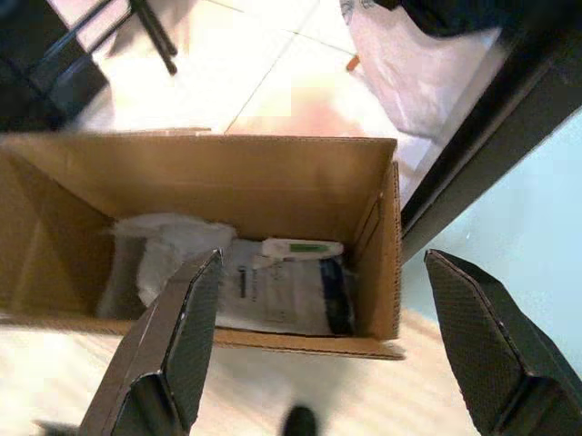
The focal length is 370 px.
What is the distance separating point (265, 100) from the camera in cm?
91.3

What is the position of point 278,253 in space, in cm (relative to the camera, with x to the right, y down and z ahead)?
(-2.7, 6.8, 65.8)

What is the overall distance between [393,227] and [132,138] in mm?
281

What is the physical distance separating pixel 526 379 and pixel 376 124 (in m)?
0.855

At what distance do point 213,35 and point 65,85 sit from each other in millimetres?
392

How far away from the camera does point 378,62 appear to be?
0.613 meters

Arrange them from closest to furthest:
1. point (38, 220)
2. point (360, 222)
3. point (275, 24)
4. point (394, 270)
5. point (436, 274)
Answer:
1. point (436, 274)
2. point (394, 270)
3. point (38, 220)
4. point (360, 222)
5. point (275, 24)

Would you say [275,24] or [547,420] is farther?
[275,24]

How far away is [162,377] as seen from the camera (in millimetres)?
68

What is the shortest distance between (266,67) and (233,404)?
2.546 ft

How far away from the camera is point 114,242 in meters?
0.623

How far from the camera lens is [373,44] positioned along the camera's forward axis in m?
0.596

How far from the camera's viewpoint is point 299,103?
90.5 centimetres

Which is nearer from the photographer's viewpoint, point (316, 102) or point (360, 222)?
point (360, 222)

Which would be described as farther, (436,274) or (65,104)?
(65,104)

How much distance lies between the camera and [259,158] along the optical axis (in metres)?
0.408

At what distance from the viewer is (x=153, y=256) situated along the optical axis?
578 millimetres

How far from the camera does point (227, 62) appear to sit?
3.154 feet

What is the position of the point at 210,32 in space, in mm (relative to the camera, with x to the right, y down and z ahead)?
(-227, -497, 1002)

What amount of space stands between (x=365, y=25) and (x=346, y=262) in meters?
0.402

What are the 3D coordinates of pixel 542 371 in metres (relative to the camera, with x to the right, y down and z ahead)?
(0.044, 0.028, 0.067)

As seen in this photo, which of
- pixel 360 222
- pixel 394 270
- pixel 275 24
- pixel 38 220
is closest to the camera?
pixel 394 270

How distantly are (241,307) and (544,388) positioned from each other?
0.550m
